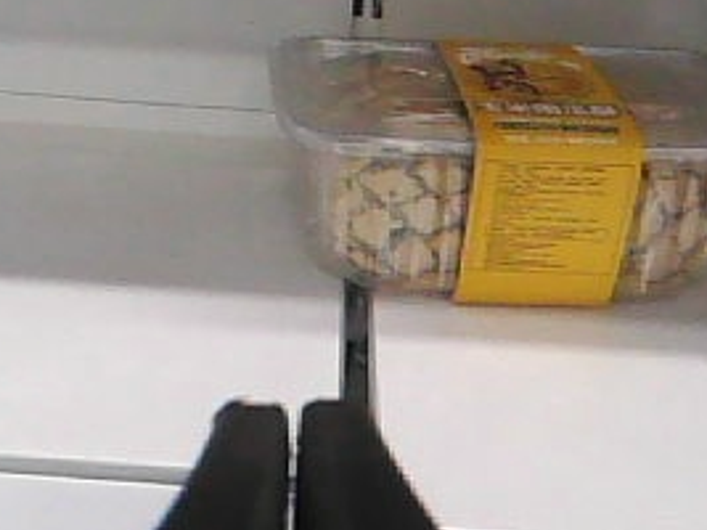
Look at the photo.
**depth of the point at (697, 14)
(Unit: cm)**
Roughly 75.0 centimeters.

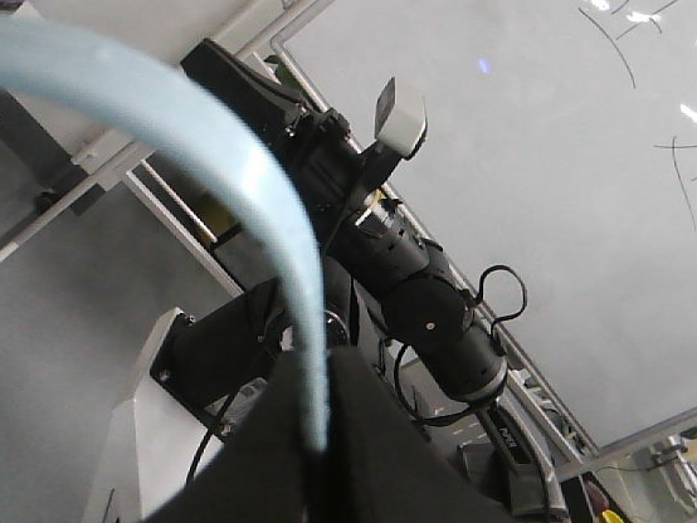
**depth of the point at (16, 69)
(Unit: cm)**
Roughly 6.6 centimeters.

